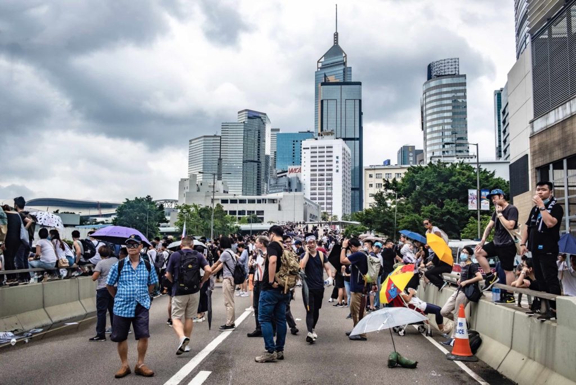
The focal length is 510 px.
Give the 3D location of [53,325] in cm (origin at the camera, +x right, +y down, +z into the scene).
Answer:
(-493, 279, 1079)

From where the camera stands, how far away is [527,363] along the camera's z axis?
6523 millimetres

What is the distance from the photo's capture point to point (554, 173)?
31500 mm

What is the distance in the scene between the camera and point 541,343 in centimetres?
628

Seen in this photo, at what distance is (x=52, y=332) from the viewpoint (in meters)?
9.97

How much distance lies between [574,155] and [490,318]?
951 inches

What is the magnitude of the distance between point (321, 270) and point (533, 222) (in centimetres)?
389

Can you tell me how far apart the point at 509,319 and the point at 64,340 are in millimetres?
7477

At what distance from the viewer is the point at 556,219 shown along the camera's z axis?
681cm

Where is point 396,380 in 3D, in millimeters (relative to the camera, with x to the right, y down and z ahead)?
(1370, 2362, 6473)

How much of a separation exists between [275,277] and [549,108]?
3160 centimetres

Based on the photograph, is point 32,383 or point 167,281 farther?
point 167,281

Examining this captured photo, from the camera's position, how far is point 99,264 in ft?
31.5

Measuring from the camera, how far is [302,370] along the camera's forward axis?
691 cm

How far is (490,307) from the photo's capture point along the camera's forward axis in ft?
27.2

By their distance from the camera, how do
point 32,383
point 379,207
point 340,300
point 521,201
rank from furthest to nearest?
point 379,207
point 521,201
point 340,300
point 32,383

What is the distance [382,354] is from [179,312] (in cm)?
328

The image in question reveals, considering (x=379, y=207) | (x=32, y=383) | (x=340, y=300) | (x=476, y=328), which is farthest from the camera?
(x=379, y=207)

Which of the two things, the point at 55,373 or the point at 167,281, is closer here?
the point at 55,373

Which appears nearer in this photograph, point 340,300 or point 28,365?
point 28,365

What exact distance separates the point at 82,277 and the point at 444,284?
29.5ft

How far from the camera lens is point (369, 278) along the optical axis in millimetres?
10203

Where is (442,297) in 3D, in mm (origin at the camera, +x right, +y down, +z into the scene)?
(3530, 2390, 11711)
